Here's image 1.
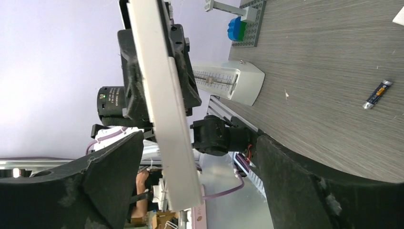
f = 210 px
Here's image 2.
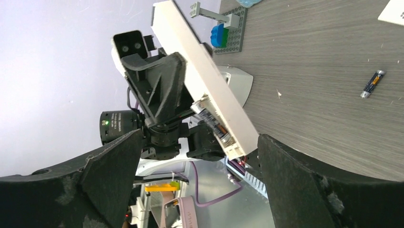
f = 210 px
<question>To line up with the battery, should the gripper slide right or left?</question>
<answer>right</answer>
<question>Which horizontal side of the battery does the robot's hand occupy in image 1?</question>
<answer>left</answer>
